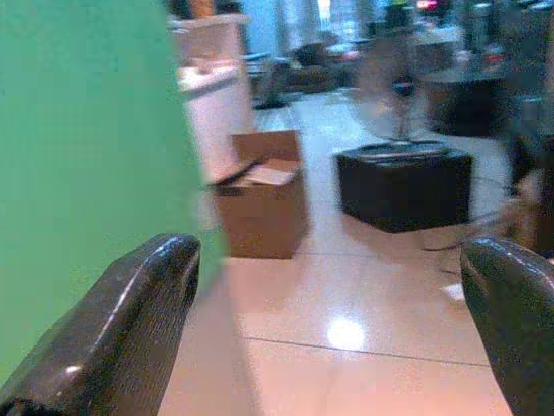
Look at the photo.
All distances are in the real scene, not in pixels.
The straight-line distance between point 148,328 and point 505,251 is 7.2 cm.
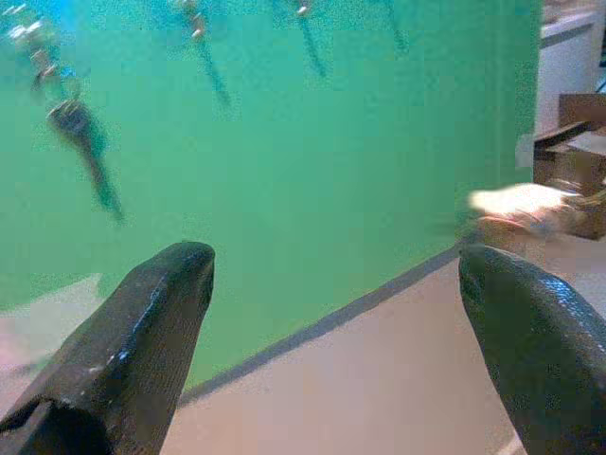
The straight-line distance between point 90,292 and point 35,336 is 4.9 cm.
